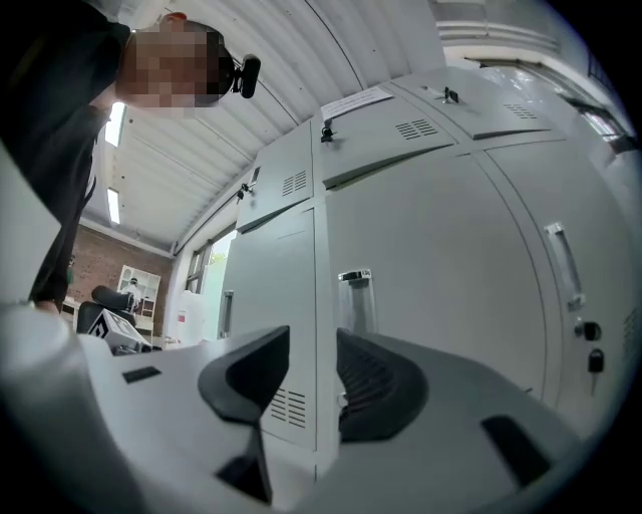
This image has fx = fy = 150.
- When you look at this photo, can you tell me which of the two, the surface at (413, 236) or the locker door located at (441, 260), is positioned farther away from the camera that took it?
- the surface at (413, 236)
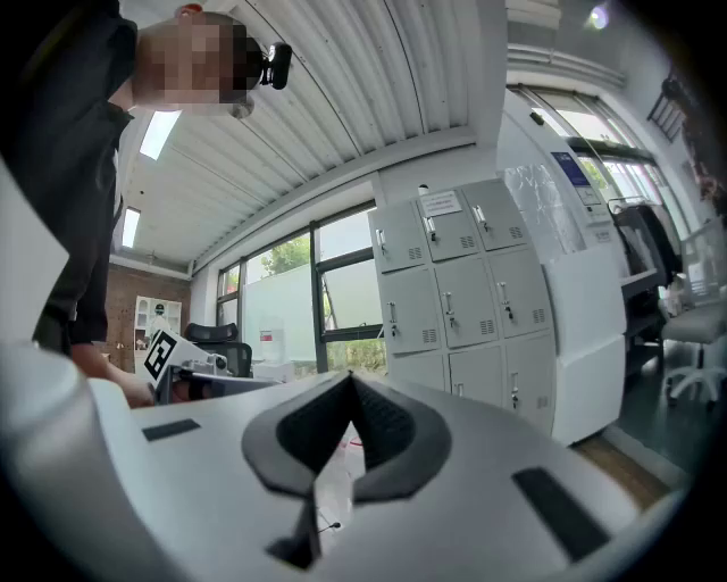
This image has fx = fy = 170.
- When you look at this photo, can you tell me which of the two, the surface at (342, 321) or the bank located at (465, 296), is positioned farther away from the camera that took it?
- the surface at (342, 321)
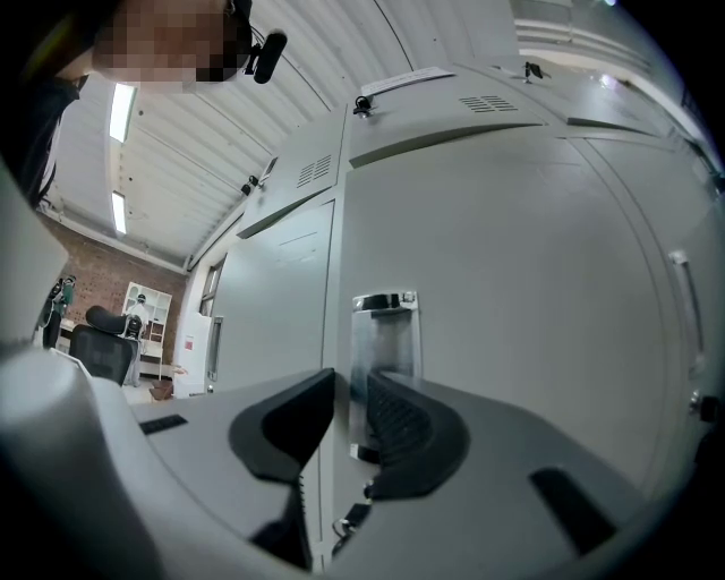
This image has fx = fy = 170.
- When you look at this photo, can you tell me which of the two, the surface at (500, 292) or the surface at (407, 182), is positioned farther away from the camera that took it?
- the surface at (407, 182)
